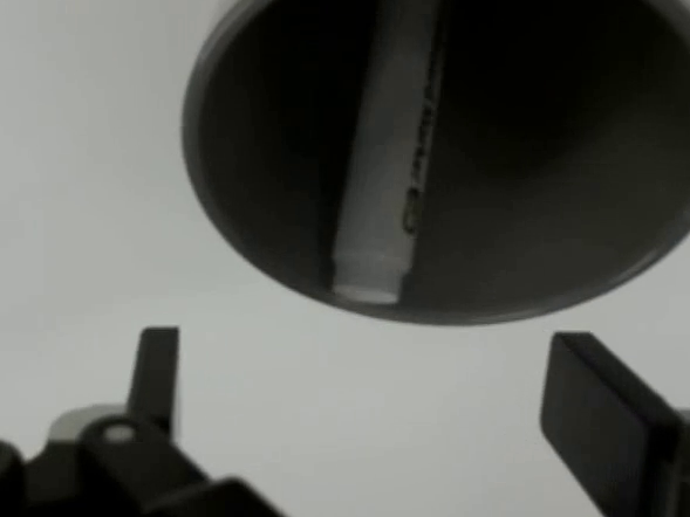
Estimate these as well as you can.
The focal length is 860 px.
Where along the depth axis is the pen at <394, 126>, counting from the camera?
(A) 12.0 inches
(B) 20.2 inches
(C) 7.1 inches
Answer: C
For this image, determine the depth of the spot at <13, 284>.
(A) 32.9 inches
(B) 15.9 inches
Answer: B
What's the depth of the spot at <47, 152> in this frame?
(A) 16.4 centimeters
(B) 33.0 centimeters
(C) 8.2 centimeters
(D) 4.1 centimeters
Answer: B
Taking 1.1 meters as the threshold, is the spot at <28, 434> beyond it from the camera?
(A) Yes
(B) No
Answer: B
